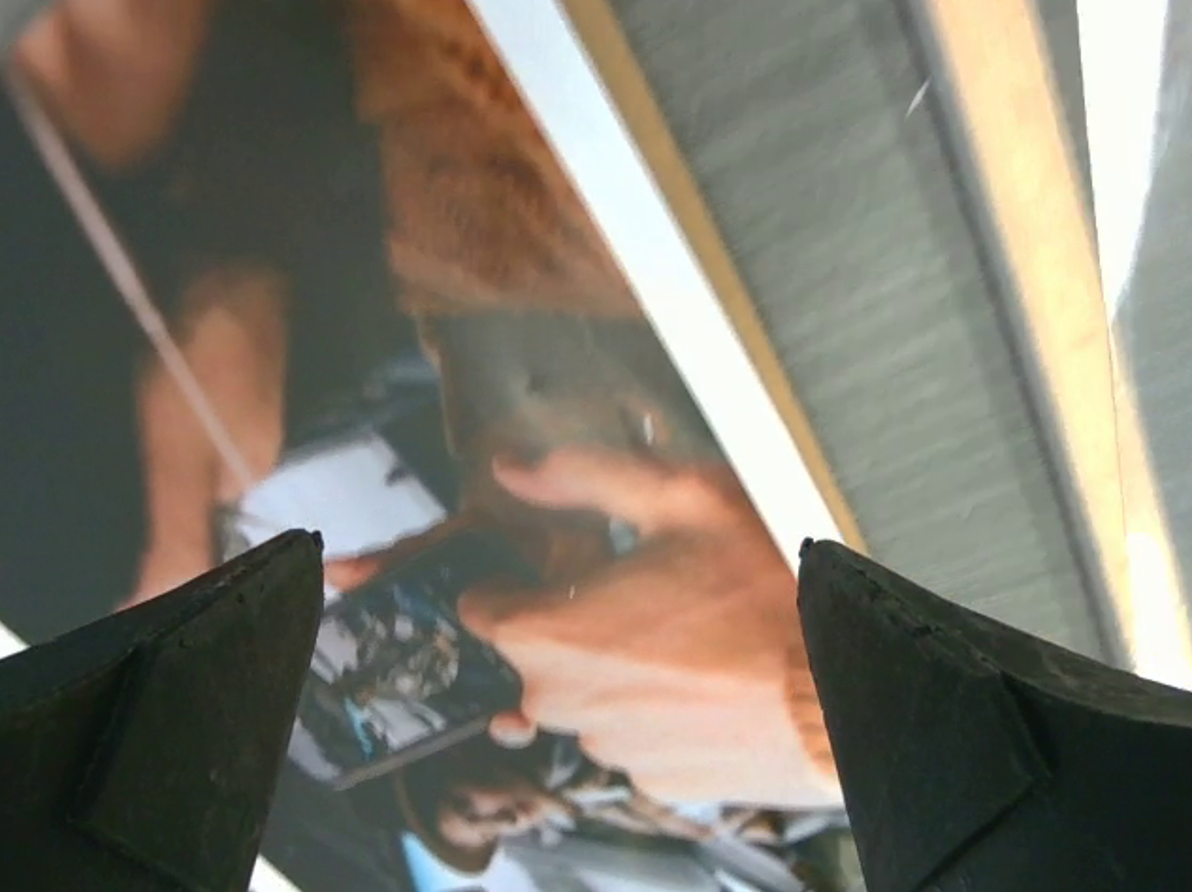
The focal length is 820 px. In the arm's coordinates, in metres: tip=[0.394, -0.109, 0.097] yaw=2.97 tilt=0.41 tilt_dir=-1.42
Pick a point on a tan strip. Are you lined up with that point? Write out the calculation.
Tan strip: at (592, 32)
Where the gripper would land: (600, 385)
Error right in the picture ≈ -0.003 m
Error up in the picture ≈ 0.084 m
Picture right, in the arm's axes = (cos(yaw), sin(yaw)) = (cos(2.97), sin(2.97)) = (-0.985, 0.171)
Picture up, in the arm's axes = (-sin(yaw), cos(yaw)) = (-0.171, -0.985)
Move = error right × picture right + error up × picture up = -0.003 × (-0.985, 0.171) + 0.084 × (-0.171, -0.985) = (-0.011, -0.083) m
New position = tip + move = (0.394, -0.109) + (-0.011, -0.083) = (0.383, -0.192) m
Distance to move = √((-0.011)² + (-0.083)²) = 0.084 m
Lined up (within 0.02 m)? 0.084 ≥ 0.02, so no
